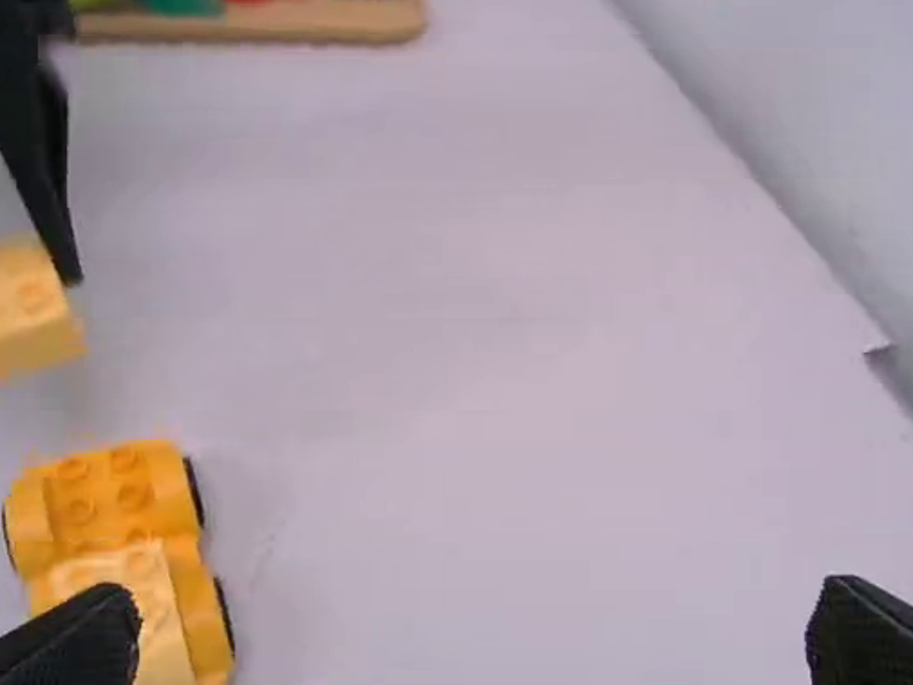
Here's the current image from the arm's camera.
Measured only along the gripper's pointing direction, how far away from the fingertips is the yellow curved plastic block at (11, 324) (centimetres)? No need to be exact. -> Still 11 cm.
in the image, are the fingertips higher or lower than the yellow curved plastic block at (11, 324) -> In the image, the fingertips appear lower than the yellow curved plastic block at (11, 324).
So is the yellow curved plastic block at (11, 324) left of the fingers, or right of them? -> I'm going with left.
